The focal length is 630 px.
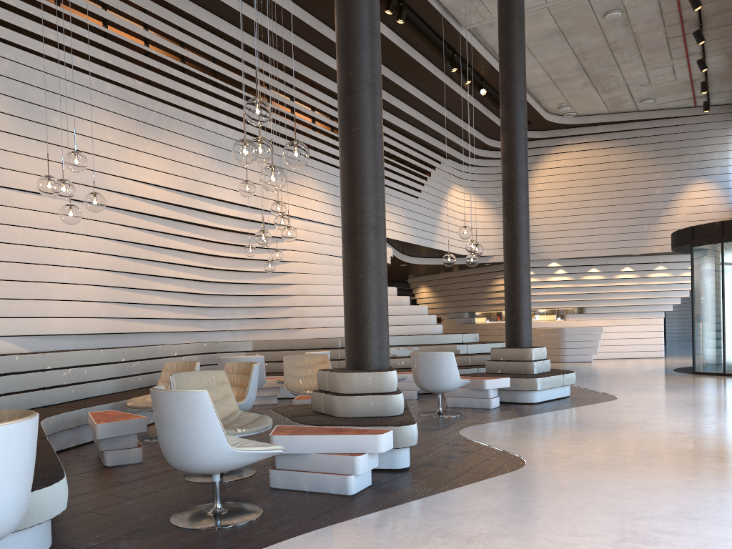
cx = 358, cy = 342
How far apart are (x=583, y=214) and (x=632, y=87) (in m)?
3.27

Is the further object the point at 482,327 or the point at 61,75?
the point at 482,327

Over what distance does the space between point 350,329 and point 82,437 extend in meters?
2.96

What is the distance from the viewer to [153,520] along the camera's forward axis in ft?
11.8

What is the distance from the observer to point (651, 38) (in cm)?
1140

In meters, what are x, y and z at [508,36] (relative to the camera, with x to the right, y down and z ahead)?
(2.11, -4.31, 8.86)

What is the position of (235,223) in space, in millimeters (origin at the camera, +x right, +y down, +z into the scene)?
(-1785, -1730, 9137)

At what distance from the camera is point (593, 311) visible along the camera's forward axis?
17.3m

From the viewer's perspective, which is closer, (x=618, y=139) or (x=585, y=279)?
(x=618, y=139)

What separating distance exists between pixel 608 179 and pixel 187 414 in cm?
1518

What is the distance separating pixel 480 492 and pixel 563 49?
10561 millimetres

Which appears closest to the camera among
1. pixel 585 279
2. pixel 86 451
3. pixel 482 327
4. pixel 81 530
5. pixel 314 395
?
pixel 81 530

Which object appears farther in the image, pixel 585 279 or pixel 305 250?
pixel 585 279

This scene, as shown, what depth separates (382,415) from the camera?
4.94 metres

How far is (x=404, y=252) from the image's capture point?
15598 millimetres

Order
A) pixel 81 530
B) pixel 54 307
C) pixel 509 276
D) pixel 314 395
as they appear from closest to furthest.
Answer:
pixel 81 530, pixel 314 395, pixel 54 307, pixel 509 276

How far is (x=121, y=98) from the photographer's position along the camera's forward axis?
7.28 metres

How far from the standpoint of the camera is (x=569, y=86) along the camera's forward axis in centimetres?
1365

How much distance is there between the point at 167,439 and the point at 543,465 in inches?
108

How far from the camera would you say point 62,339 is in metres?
6.75

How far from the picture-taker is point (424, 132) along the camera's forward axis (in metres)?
14.2

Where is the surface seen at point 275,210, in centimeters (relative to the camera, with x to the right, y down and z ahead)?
(-86, -137, 653)

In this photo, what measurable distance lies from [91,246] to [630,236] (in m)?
13.3
